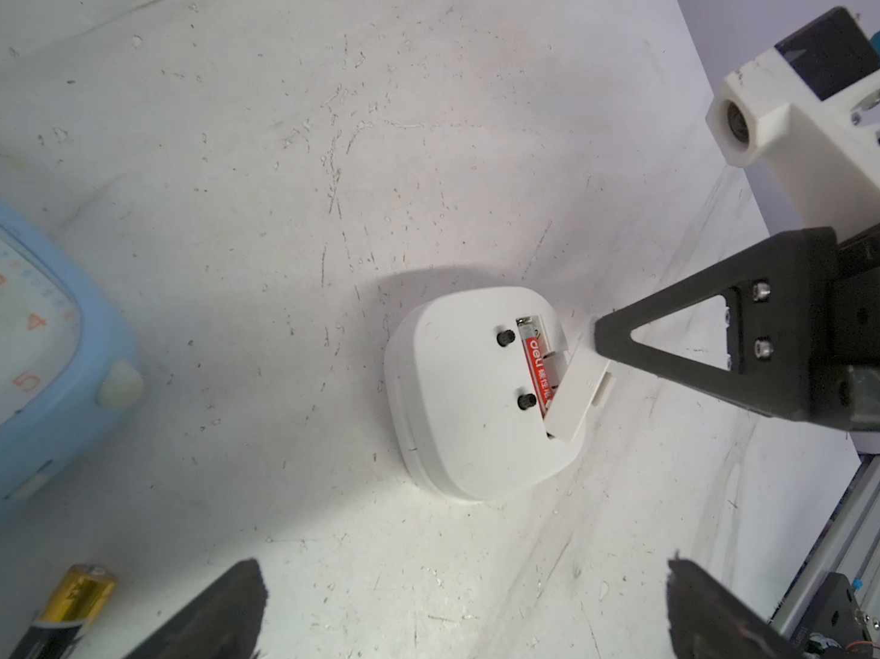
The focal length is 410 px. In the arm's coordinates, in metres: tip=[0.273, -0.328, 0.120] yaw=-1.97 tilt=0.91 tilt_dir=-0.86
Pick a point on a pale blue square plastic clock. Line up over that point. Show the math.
Pale blue square plastic clock: pixel (18, 351)
Going straight down, the gripper lands at: (355, 542)
Gap right in the picture ~ -0.109 m
Gap up in the picture ~ 0.054 m
Picture right, in the arm's axes = (cos(yaw), sin(yaw)) = (cos(-1.97), sin(-1.97)) = (-0.389, -0.921)
Picture up, in the arm's axes = (-sin(yaw), cos(yaw)) = (0.921, -0.389)
Move = gap right * picture right + gap up * picture up = -0.109 * (-0.389, -0.921) + 0.054 * (0.921, -0.389) = (0.092, 0.079) m
Target = tip + move = (0.273, -0.328) + (0.092, 0.079) = (0.365, -0.249) m
Distance to move = sqrt(0.092**2 + 0.079**2) = 0.121 m
Lined up before moving (within 0.02 m)? 0.121 >= 0.02, so no
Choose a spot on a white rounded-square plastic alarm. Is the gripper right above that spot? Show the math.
White rounded-square plastic alarm: pixel (480, 452)
Going straight down, the gripper lands at: (355, 542)
Gap right in the picture ~ 0.039 m
Gap up in the picture ~ 0.035 m
Picture right, in the arm's axes = (cos(yaw), sin(yaw)) = (cos(-1.97), sin(-1.97)) = (-0.389, -0.921)
Picture up, in the arm's axes = (-sin(yaw), cos(yaw)) = (0.921, -0.389)
Move = gap right * picture right + gap up * picture up = 0.039 * (-0.389, -0.921) + 0.035 * (0.921, -0.389) = (0.017, -0.050) m
Target = tip + move = (0.273, -0.328) + (0.017, -0.050) = (0.290, -0.378) m
Distance to move = sqrt(0.017**2 + (-0.050)**2) = 0.053 m
Lined up (within 0.02 m)? 0.053 >= 0.02, so no
